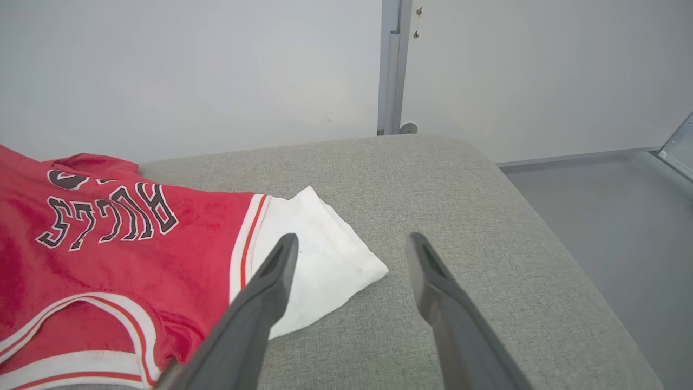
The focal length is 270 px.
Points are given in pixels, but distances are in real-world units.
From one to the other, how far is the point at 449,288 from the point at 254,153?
0.343 metres

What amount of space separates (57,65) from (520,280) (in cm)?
67.6

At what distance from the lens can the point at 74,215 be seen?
0.252m

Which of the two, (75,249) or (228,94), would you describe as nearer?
(75,249)

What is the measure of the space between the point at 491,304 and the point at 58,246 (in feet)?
1.273

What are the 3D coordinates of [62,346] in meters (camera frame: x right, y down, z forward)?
(-0.206, 0.112, 0.183)

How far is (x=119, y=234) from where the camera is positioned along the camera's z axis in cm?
25.0

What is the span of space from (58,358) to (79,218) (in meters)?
0.132

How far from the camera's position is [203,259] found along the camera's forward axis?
0.766ft

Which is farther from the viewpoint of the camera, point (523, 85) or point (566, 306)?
point (523, 85)

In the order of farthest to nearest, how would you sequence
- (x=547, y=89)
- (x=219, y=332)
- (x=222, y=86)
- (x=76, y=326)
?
(x=547, y=89)
(x=222, y=86)
(x=76, y=326)
(x=219, y=332)

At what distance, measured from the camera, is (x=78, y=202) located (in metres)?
0.255

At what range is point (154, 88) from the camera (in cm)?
43.6

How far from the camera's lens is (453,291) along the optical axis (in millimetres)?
77

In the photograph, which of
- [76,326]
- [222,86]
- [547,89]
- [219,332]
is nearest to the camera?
[219,332]

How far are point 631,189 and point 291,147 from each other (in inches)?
39.63

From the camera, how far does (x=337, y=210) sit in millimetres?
281

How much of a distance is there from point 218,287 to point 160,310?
0.042 m

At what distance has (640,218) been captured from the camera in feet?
2.250

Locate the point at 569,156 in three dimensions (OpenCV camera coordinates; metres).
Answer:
(0.682, -0.115, 0.788)

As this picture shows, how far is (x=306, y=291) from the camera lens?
0.712 feet

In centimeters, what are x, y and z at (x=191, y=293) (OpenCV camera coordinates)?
(-12.1, 7.9, 21.0)
